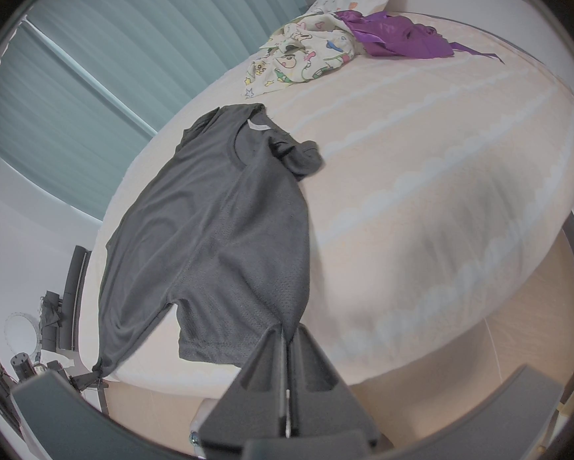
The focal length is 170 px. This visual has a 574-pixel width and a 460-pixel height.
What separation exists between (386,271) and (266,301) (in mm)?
83

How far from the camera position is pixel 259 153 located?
161 mm

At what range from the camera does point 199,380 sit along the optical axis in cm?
12.0

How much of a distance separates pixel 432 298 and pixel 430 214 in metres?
0.056

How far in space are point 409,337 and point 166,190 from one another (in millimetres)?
387

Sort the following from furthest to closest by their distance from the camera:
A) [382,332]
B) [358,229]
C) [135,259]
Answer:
[135,259] > [358,229] > [382,332]

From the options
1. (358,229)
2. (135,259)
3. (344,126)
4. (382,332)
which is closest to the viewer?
(382,332)

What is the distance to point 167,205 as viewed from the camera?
25.1 centimetres

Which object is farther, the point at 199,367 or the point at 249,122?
the point at 249,122

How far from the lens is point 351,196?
0.424ft

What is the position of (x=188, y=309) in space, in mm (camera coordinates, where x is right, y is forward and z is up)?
(-93, 138, -75)

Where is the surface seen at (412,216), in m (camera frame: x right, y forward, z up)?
(0.087, 0.103, 0.010)

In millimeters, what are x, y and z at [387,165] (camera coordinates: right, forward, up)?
(84, 126, 53)

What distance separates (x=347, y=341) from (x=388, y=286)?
43 millimetres

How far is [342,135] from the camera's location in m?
0.162

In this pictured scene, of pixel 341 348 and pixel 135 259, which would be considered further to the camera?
pixel 135 259

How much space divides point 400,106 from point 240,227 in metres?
0.216

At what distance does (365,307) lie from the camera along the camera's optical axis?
3.78 inches

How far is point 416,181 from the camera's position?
111 mm

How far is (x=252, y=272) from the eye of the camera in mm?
126

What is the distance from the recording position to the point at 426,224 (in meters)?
0.097

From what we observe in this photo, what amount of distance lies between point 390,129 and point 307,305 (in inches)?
6.92
